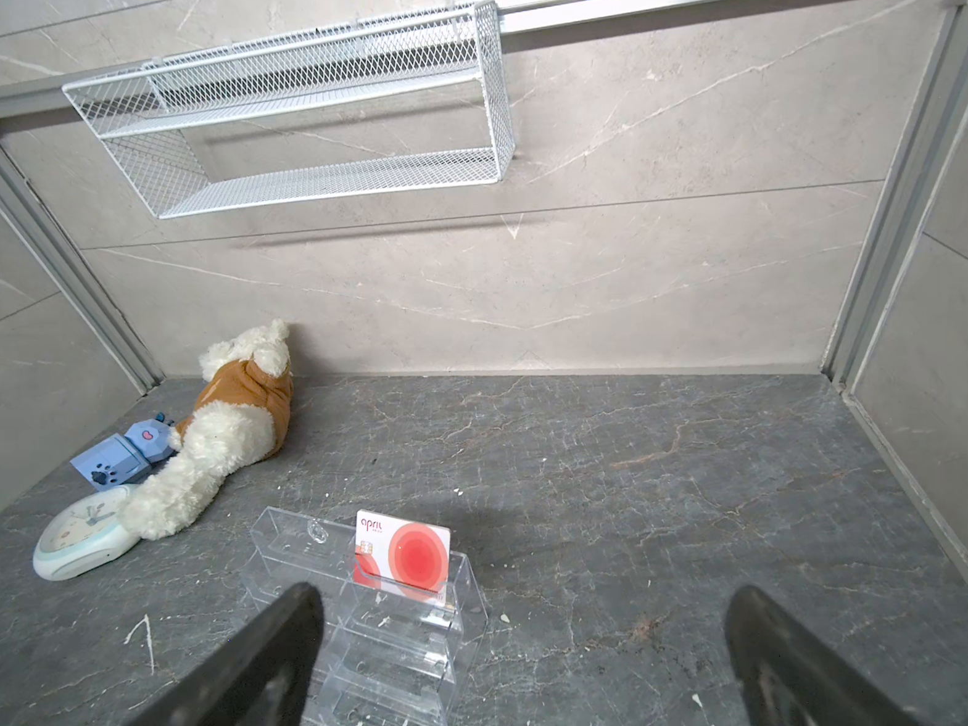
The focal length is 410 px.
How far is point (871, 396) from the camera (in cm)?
54.6
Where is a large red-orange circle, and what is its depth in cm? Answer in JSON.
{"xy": [414, 552], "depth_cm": 32.3}
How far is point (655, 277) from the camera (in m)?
0.565
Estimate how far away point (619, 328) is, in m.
0.615
